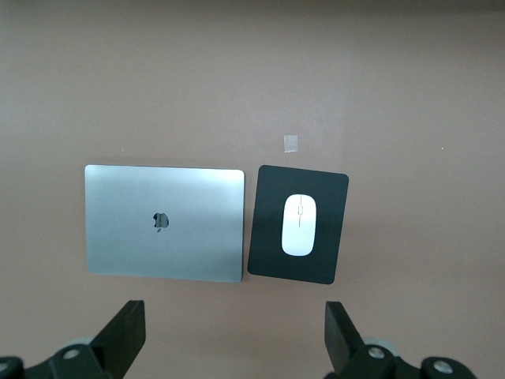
<question>Robot, is the mouse at (298, 219) under 300 millimeters from your finger tips?</question>
<answer>No.</answer>
<question>Distance from the end of the fingers to the silver laptop at (160, 221), please. No need to be exact.</question>
<answer>437 millimeters.</answer>
